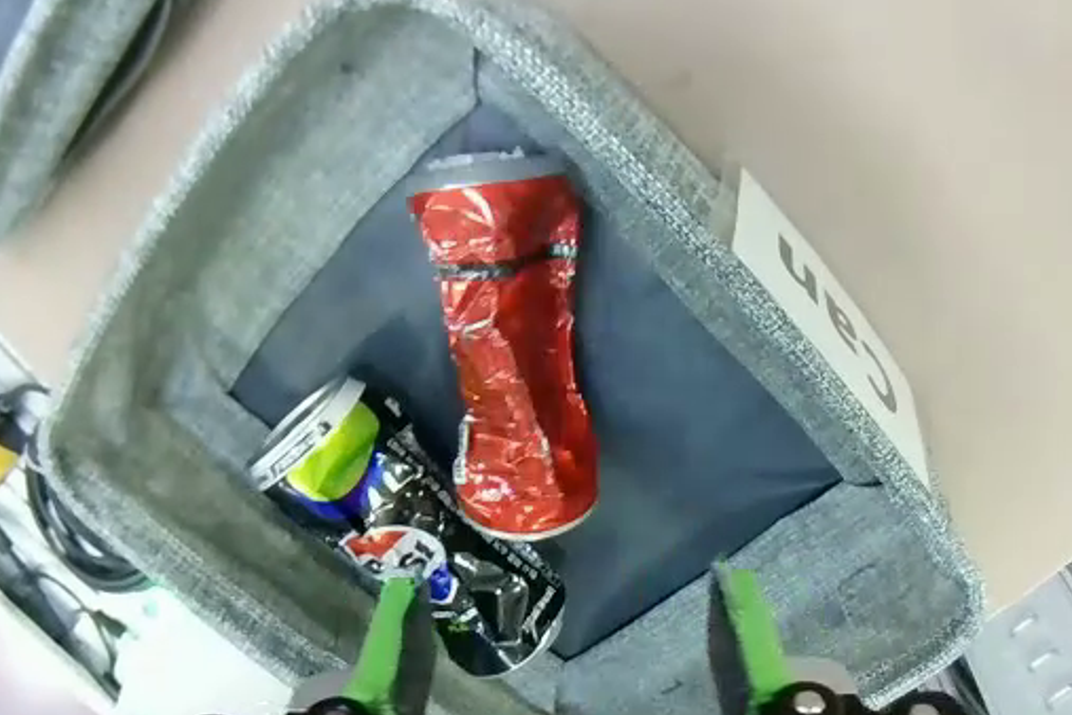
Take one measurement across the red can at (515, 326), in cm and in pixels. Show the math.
Real size ≈ 12.9 cm
Edges: (487, 155), (550, 535)
Size in the image = √((550 − 487)² + (535 − 155)²) = 385 px
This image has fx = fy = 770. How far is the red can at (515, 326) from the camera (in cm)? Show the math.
Distance from the camera = focal length × real size ÷ size in the image = 770 × 12.9 ÷ 385 = 25.8 cm
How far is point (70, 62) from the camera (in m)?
0.191
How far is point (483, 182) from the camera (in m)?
0.225
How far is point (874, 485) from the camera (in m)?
0.286
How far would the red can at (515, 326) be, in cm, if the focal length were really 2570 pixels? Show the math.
Distance from the camera = focal length × real size ÷ size in the image = 2570 × 12.9 ÷ 385 = 86.1 cm
